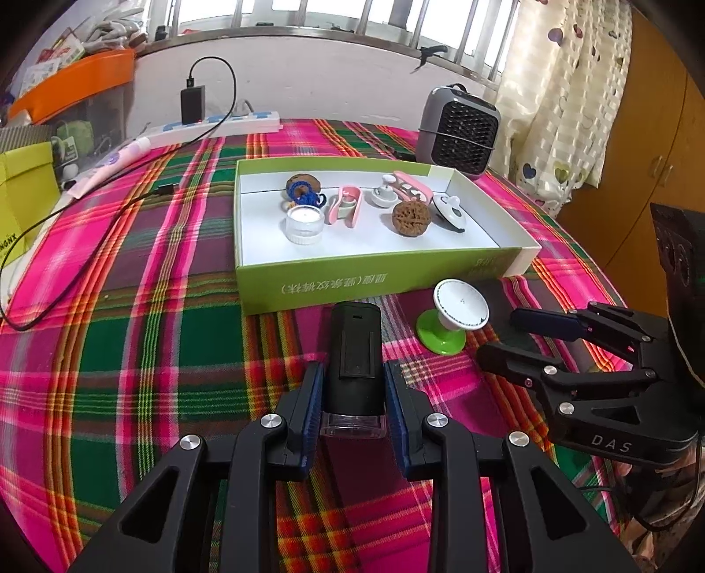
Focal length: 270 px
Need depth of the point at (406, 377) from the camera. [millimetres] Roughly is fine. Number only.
137
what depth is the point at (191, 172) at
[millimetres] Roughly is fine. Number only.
250
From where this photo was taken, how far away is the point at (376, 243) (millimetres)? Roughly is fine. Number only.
204
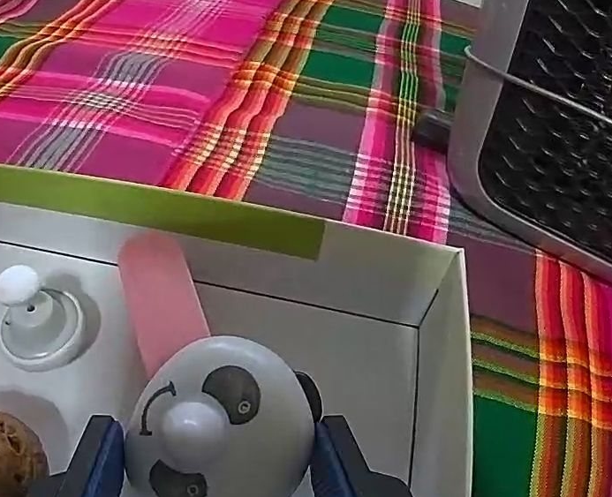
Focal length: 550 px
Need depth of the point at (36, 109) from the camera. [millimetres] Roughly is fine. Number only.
220
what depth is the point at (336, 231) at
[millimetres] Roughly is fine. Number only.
142
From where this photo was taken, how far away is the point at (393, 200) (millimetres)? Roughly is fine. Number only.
205
